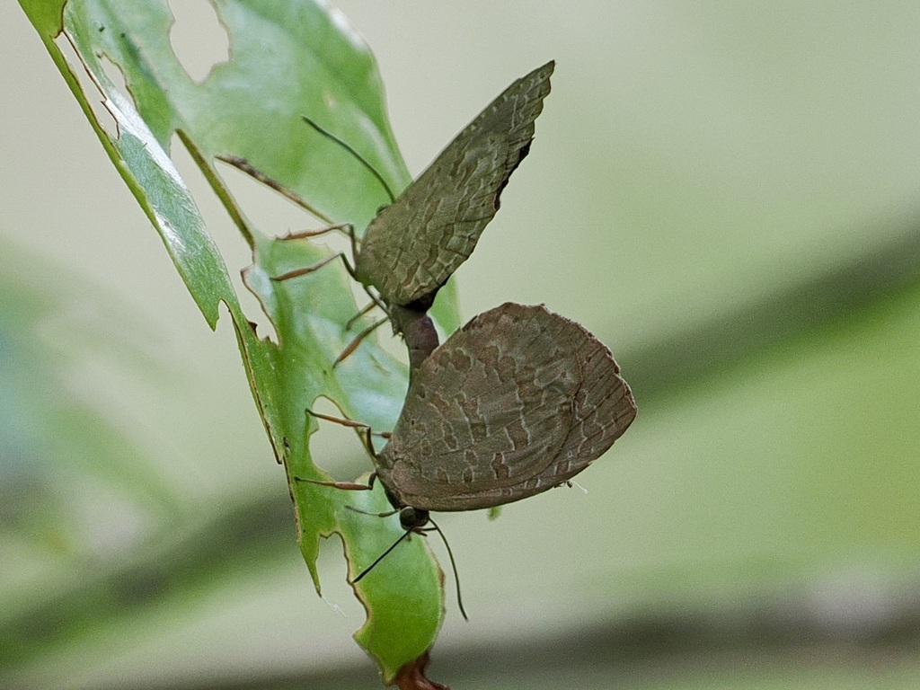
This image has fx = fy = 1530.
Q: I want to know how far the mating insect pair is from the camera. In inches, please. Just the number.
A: 4.8
